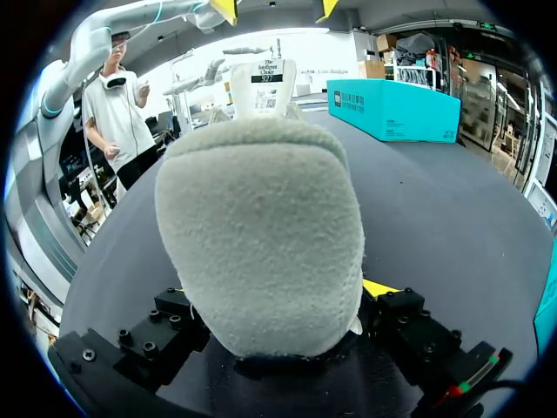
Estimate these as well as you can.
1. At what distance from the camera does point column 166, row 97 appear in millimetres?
1309 mm.
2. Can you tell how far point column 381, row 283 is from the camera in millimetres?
120 mm.
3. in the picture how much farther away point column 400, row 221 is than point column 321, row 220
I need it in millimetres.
116 mm.
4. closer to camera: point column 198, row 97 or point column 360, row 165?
Point column 360, row 165.
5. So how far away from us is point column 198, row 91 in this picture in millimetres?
2952 mm.
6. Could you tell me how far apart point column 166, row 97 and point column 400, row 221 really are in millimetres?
2214 mm.
